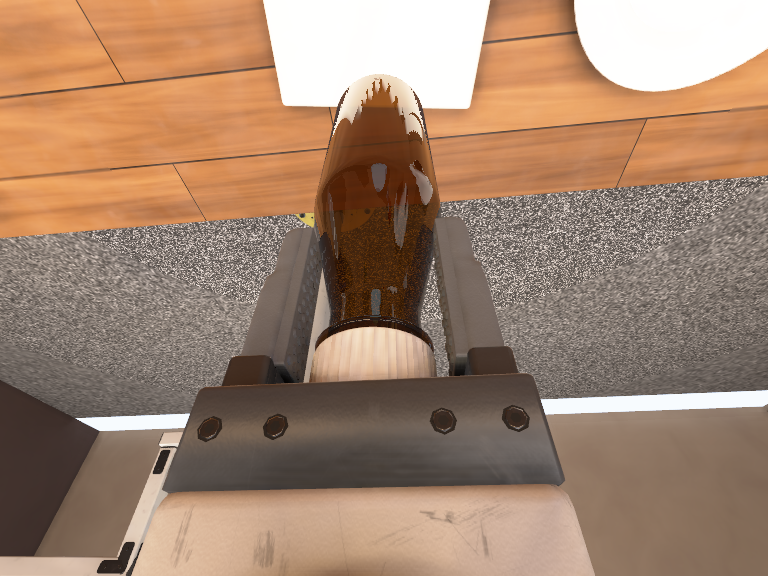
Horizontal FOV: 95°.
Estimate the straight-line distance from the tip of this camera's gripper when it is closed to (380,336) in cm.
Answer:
5.3

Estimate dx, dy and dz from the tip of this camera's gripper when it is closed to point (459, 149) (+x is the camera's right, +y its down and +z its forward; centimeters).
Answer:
(10.3, -16.6, 33.7)

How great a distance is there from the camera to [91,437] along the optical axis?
10.878 feet

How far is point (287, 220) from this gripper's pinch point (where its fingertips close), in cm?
147.5

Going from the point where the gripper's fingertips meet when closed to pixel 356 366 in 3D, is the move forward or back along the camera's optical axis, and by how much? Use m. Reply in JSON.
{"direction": "back", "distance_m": 0.049}

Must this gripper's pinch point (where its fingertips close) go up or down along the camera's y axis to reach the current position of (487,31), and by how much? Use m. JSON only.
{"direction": "up", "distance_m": 0.252}

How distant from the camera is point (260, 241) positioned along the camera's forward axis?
1.607m

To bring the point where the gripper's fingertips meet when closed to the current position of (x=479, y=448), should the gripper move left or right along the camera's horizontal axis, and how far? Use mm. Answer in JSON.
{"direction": "right", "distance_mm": 19}

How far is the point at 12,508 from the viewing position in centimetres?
264.2

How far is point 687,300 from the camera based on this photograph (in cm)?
192.3

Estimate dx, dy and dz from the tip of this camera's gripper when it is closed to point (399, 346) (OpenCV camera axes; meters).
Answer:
(0.007, 0.032, -0.044)

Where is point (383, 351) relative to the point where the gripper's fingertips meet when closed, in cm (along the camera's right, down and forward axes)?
(0.3, 3.2, -4.7)

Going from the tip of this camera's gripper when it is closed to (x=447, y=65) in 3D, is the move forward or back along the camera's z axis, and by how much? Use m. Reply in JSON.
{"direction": "forward", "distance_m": 0.248}

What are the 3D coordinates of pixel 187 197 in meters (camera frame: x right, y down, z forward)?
(-0.292, -0.135, 0.522)

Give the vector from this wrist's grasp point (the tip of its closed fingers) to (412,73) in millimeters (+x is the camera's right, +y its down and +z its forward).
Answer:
(34, -216, 253)

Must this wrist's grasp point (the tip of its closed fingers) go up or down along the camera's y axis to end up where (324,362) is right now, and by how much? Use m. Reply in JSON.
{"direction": "down", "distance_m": 0.036}

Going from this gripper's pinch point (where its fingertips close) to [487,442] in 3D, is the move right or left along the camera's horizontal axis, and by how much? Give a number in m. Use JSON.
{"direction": "right", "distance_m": 0.021}

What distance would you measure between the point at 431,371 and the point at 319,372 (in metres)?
0.028
